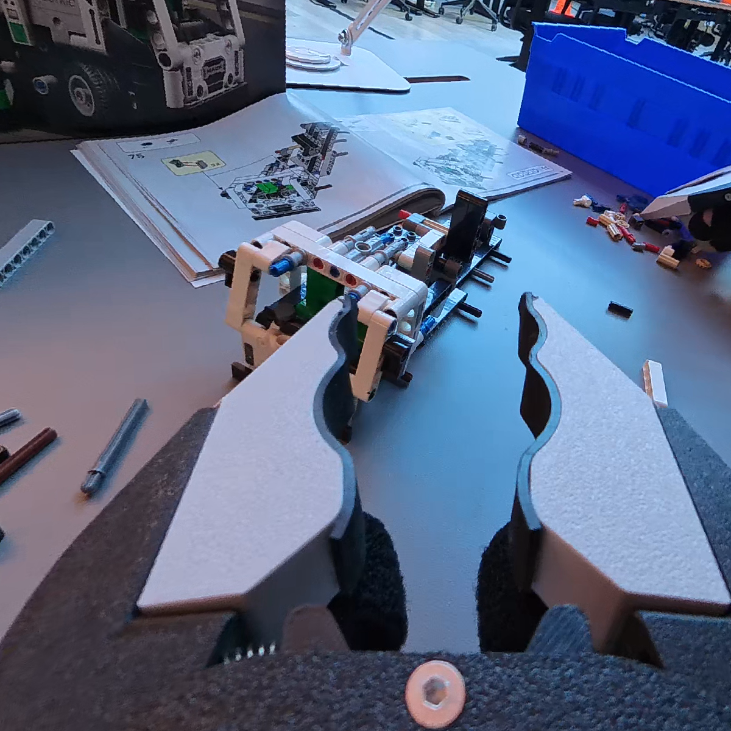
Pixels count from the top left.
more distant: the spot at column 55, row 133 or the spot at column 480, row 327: the spot at column 55, row 133
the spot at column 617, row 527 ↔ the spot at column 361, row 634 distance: 12.1cm
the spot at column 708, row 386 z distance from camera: 26.5cm
